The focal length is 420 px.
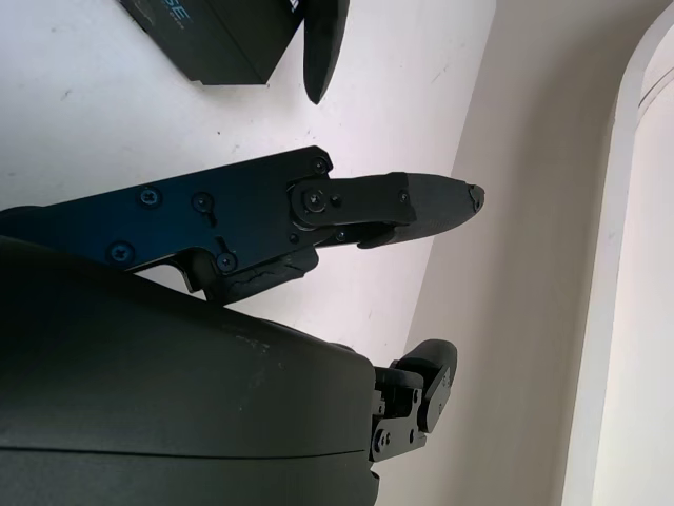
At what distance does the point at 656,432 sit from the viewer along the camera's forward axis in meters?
0.639

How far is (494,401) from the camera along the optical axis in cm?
70.8

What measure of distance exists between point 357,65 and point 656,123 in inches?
25.51

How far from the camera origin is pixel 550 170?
785 millimetres

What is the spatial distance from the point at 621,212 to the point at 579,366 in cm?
24.5

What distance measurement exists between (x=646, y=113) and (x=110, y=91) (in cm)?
84.9

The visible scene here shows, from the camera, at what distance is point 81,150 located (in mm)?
166

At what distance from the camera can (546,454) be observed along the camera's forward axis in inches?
25.57

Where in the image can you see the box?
(205, 32)

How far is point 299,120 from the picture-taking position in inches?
11.57

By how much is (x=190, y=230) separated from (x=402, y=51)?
42.1 cm

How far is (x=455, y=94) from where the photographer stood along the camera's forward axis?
64.0 cm

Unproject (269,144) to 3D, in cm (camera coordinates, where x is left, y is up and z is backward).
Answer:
(5.0, 7.1, -26.9)

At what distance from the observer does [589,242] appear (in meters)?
0.732

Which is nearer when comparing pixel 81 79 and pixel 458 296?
pixel 81 79

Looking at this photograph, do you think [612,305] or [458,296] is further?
[458,296]

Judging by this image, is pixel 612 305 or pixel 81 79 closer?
pixel 81 79

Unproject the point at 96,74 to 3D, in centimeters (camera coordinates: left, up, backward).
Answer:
(10.2, 7.3, -16.7)
